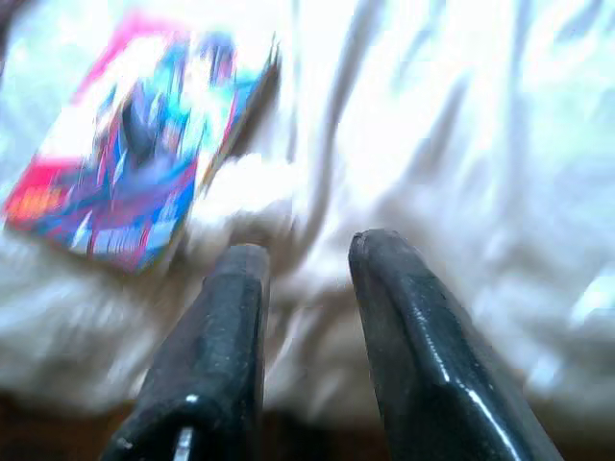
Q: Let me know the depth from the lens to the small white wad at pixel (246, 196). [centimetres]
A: 26.1 centimetres
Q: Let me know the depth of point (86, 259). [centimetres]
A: 28.2 centimetres
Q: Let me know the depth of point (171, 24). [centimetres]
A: 33.0 centimetres
